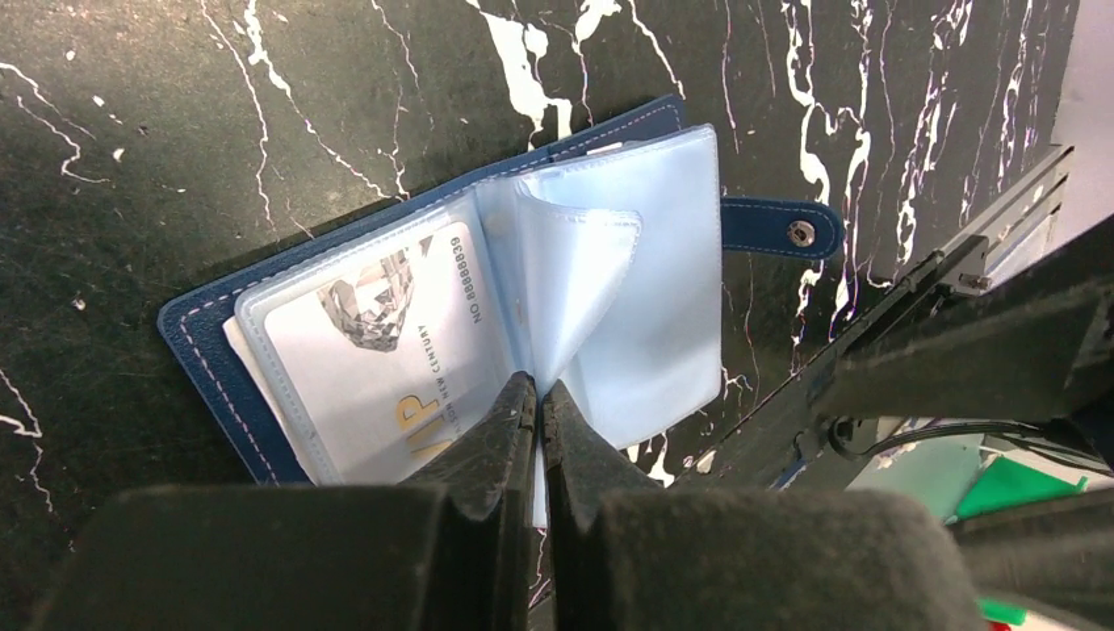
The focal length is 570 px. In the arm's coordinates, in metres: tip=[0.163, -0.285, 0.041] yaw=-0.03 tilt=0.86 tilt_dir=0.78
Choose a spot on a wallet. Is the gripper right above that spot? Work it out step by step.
Wallet: at (539, 270)
Spot straight below the gripper: (504, 371)
Offset right in the picture ~ -0.006 m (measured in the arm's xy plane; from this camera angle, the point appears right of the landing spot)
Offset up in the picture ~ 0.033 m
Picture right, in the arm's axes = (cos(yaw), sin(yaw)) = (cos(-0.03), sin(-0.03)) = (1.000, -0.030)
Picture up, in the arm's axes = (-sin(yaw), cos(yaw)) = (0.030, 1.000)
Move = offset right * picture right + offset up * picture up = -0.006 * (1.000, -0.030) + 0.033 * (0.030, 1.000) = (-0.005, 0.033) m
New position = tip + move = (0.163, -0.285) + (-0.005, 0.033) = (0.158, -0.252) m
Distance to move = sqrt((-0.005)**2 + 0.033**2) = 0.033 m
Lined up (within 0.02 m)? 0.033 >= 0.02, so no
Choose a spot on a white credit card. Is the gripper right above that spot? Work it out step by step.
White credit card: at (388, 342)
Spot straight below the gripper: (504, 371)
Offset right in the picture ~ -0.033 m
Offset up in the picture ~ 0.015 m
Picture right, in the arm's axes = (cos(yaw), sin(yaw)) = (cos(-0.03), sin(-0.03)) = (1.000, -0.030)
Picture up, in the arm's axes = (-sin(yaw), cos(yaw)) = (0.030, 1.000)
Move = offset right * picture right + offset up * picture up = -0.033 * (1.000, -0.030) + 0.015 * (0.030, 1.000) = (-0.033, 0.016) m
New position = tip + move = (0.163, -0.285) + (-0.033, 0.016) = (0.130, -0.269) m
Distance to move = sqrt((-0.033)**2 + 0.016**2) = 0.037 m
Lined up (within 0.02 m)? 0.037 >= 0.02, so no
